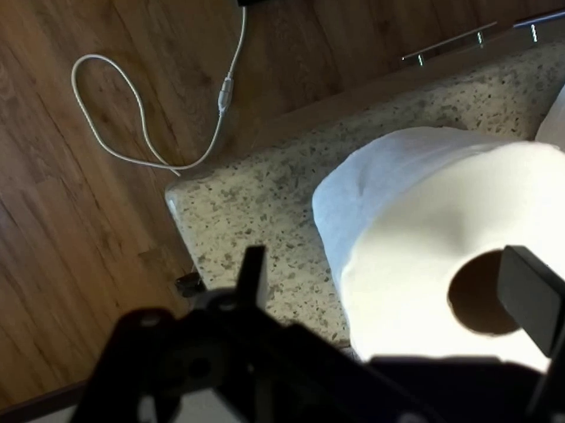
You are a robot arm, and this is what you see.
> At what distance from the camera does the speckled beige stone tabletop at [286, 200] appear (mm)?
293 millimeters.
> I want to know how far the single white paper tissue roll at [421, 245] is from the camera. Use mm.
178 millimeters.
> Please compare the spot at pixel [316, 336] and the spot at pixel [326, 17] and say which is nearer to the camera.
The spot at pixel [316, 336].
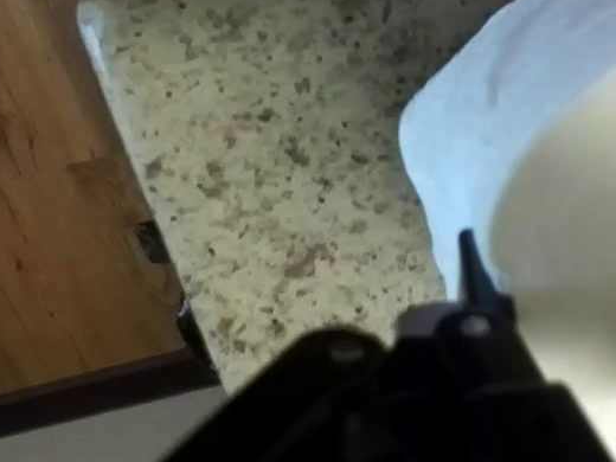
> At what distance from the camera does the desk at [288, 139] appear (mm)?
263 millimeters.
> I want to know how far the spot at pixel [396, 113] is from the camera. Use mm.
256 millimeters.
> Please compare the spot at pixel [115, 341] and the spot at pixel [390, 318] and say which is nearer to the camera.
The spot at pixel [390, 318].
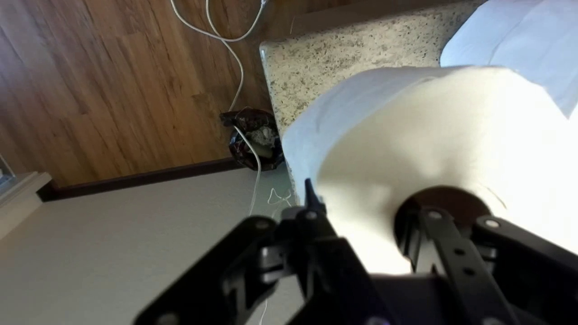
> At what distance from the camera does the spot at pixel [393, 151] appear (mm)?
143 millimeters.
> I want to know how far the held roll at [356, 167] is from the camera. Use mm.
146 millimeters.
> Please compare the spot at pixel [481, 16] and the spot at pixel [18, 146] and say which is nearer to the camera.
The spot at pixel [481, 16].
